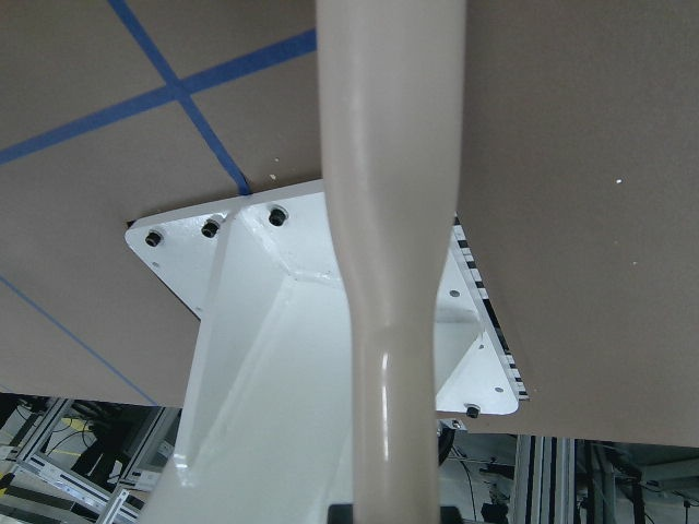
[INFO] the surface at [261, 173] camera range: 32 centimetres
[INFO] the surface at [609, 325] camera distance: 33 centimetres
[INFO] the surface at [560, 139] vs the surface at [143, 237] nearer camera: the surface at [560, 139]
[INFO] camera range to the surface at [283, 500]: 28 centimetres
[INFO] the surface at [424, 404]/the surface at [71, 97] farther from lens: the surface at [71, 97]
